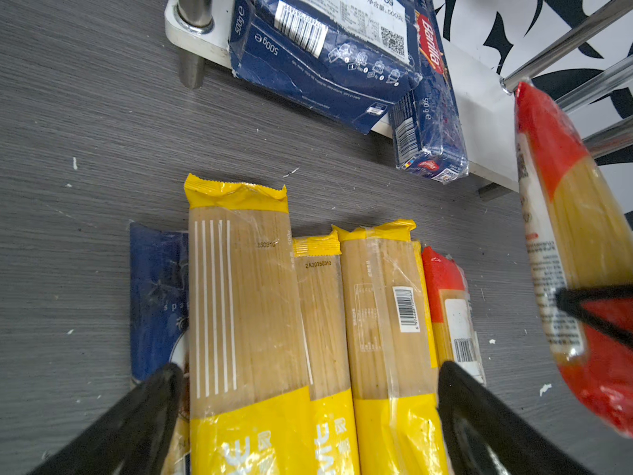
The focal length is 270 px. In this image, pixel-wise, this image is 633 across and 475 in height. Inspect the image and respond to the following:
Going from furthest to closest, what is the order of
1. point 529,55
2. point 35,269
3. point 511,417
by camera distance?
point 529,55 > point 35,269 > point 511,417

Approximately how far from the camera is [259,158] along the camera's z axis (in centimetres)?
27.9

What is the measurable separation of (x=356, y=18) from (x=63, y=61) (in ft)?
0.82

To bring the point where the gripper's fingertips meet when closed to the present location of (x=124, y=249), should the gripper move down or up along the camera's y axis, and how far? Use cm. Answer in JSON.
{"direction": "up", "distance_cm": 3.8}

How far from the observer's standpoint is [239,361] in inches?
7.14

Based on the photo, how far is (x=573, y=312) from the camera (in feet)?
0.68

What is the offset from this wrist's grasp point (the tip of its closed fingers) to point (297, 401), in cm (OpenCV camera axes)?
(-1.0, 6.3, 10.0)

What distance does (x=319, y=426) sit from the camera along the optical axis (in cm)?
20.9

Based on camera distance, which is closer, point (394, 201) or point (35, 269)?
point (35, 269)

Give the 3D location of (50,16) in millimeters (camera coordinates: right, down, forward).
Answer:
(-234, -181, 218)

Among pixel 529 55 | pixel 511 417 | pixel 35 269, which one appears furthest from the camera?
pixel 529 55

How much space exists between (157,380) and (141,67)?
0.28 metres

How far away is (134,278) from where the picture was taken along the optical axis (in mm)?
182

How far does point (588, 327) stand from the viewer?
20.2 centimetres

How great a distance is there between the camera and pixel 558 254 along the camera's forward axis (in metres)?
0.22

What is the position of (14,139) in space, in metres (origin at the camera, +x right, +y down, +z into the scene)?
(-0.226, -0.068, 0.187)

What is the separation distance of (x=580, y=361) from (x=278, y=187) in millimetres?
279

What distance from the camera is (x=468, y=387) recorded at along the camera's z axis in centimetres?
7.7

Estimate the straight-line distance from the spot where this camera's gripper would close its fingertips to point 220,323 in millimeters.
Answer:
104

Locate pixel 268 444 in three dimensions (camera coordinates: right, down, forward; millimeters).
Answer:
(-31, 125, 176)

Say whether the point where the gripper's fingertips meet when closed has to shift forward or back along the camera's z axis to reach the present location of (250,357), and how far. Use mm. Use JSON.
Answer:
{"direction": "forward", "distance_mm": 89}

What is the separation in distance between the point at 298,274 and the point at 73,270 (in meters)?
0.17

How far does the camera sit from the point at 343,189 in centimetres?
32.0

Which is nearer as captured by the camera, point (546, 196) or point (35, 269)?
point (35, 269)

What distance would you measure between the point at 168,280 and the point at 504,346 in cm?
42.3

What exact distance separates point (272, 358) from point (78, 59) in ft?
0.95

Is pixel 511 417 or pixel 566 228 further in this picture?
pixel 566 228
